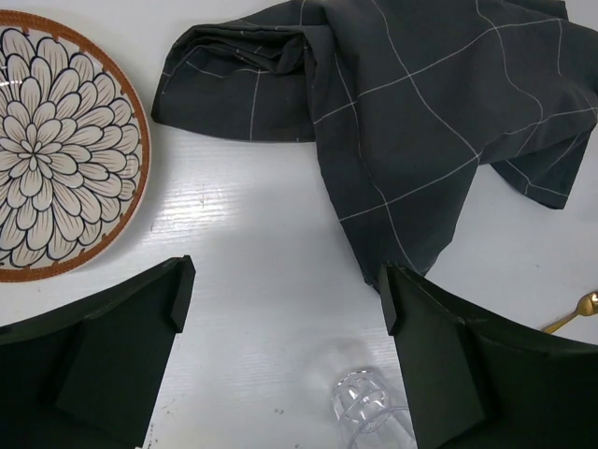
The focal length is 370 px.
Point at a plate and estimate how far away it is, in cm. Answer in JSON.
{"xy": [76, 137], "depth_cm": 30.6}
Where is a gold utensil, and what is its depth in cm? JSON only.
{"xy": [589, 303], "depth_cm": 39.6}
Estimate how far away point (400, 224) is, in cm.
34.5
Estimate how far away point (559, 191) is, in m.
0.380
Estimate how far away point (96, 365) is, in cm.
8.7
